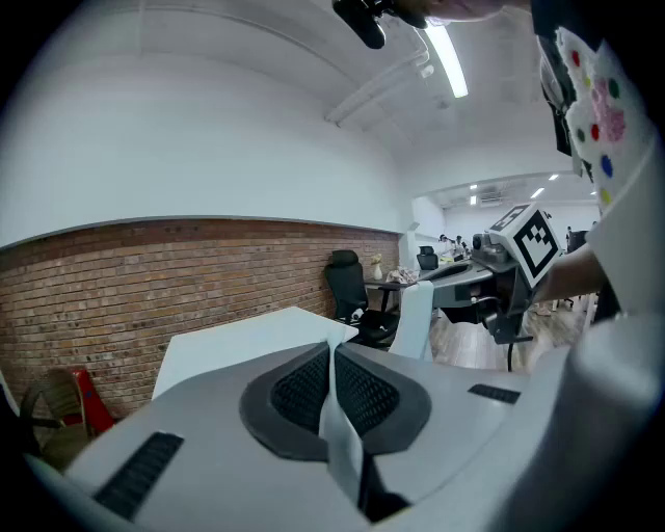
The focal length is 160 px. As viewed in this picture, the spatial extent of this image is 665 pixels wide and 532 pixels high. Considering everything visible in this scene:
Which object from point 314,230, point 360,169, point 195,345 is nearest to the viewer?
point 195,345

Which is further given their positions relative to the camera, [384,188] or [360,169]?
[384,188]

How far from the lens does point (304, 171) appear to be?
4.292 ft

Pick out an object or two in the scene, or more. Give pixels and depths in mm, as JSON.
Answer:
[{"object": "table", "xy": [240, 338], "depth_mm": 679}]

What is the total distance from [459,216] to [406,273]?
5162mm

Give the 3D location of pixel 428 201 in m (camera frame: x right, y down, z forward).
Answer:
(3.072, -2.041, 4.198)

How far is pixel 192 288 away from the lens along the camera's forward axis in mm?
849

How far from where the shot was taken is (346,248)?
188.0 cm

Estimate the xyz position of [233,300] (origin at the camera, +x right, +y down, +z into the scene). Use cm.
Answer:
(-71.2, 25.4, 103.6)

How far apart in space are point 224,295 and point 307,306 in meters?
0.739

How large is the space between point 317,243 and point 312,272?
11.96 inches

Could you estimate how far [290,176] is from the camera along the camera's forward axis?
3.972ft

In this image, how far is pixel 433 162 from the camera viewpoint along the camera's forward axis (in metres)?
2.209

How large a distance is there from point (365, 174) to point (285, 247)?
1553 millimetres

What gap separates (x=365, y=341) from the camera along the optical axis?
1.234m

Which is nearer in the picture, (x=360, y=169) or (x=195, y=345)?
(x=195, y=345)

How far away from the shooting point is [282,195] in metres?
1.167

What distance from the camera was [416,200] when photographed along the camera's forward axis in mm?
2773
